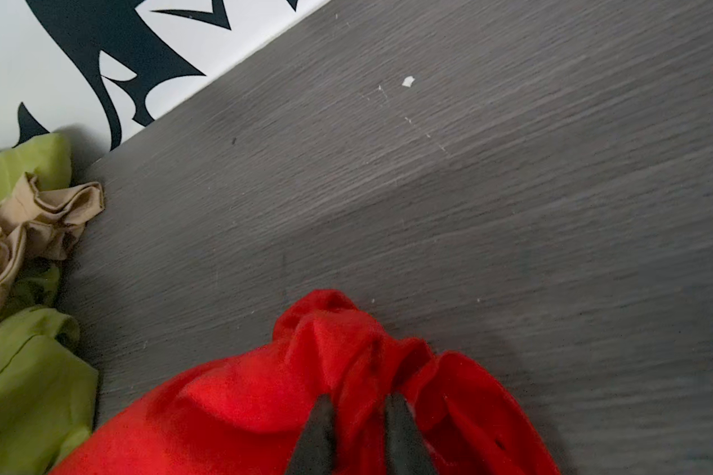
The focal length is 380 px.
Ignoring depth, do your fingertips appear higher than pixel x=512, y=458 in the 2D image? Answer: yes
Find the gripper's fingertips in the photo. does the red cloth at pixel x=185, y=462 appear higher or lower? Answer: lower
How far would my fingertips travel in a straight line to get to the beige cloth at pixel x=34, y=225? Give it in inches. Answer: 16.2 in
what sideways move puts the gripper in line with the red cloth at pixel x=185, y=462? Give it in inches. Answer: left 2.0 in
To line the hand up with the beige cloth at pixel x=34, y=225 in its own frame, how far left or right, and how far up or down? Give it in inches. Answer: left 12.2 in / down 3.9 in
